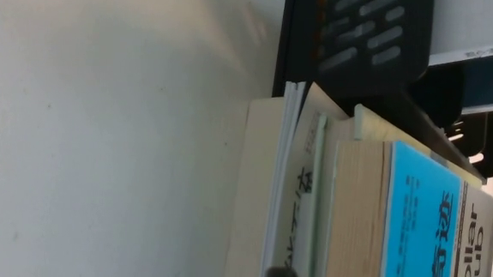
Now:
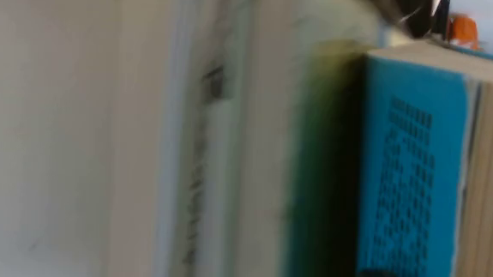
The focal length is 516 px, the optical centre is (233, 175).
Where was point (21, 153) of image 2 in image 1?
[188, 209]
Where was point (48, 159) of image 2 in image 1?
[202, 217]
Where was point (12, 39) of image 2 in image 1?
[195, 135]
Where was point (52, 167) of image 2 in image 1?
[204, 223]
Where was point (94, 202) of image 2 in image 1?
[226, 257]
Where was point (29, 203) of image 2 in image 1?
[187, 245]
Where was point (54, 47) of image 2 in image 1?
[218, 144]
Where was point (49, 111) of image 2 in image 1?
[208, 184]
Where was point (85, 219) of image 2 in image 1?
[218, 268]
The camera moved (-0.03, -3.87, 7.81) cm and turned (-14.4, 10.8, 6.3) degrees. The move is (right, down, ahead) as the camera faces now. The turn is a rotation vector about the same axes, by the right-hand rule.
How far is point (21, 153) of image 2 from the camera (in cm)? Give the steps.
In image 1: (188, 209)
Lens distortion: small
Corrected for the turn = (188, 209) rotated by (14.4, -10.8, -6.3) degrees = (82, 88)
Parallax in y = 88 - 153 = -65 px
Pixels from centre = 88 - 175 = -87 px
Depth = (focal length * move down - pixels from centre * move ahead) / parallax = (516 * (-3.87) - (-87) * 7.81) / (-65) = (-1996.92 - (-679.47)) / (-65) = -1317.45 / (-65) = 20.3 cm
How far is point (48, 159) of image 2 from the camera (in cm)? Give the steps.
In image 1: (202, 217)
Lens distortion: small
Corrected for the turn = (202, 217) rotated by (14.4, -10.8, -6.3) degrees = (99, 94)
Parallax in y = 94 - 159 = -65 px
Pixels from centre = 94 - 175 = -81 px
Depth = (focal length * move down - pixels from centre * move ahead) / parallax = (516 * (-3.87) - (-81) * 7.81) / (-65) = (-1996.92 - (-632.61)) / (-65) = -1364.31 / (-65) = 21.0 cm
